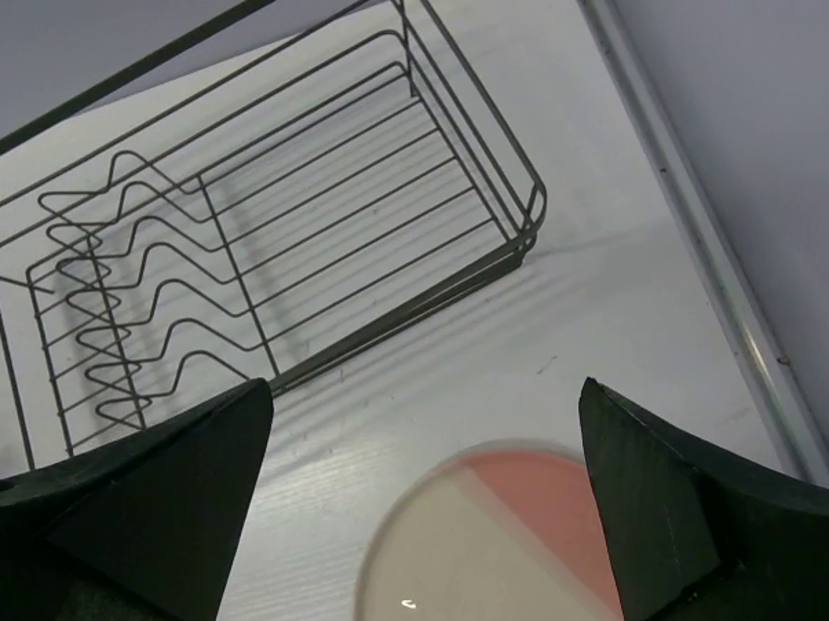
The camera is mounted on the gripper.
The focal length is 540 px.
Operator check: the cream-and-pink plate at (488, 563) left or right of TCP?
Right.
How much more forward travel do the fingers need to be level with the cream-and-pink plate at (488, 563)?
Approximately 0.026 meters.
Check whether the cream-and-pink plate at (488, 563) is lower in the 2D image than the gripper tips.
Yes.
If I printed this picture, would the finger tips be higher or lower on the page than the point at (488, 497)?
Higher.
